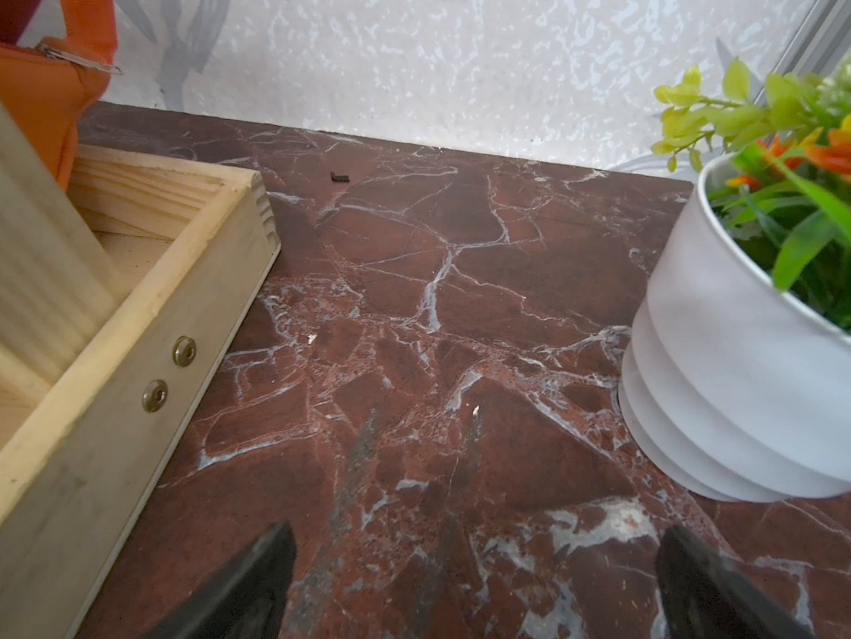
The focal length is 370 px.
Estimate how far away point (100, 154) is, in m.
0.214
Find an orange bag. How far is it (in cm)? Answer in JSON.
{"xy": [51, 81], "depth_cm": 15.4}
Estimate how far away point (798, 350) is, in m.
0.105
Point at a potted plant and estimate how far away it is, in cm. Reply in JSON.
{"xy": [816, 373], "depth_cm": 10.5}
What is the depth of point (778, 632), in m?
0.061
